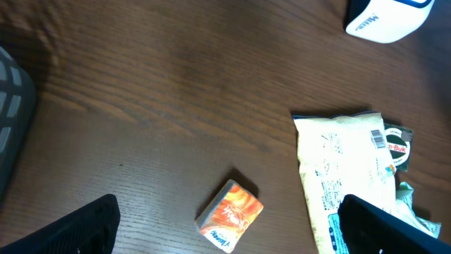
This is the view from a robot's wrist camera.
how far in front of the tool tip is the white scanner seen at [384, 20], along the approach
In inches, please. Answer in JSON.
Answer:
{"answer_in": 10.3}
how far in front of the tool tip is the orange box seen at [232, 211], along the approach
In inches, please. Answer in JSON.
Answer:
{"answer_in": 5.2}
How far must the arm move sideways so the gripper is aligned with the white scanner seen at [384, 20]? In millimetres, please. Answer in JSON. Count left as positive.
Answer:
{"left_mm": -208}
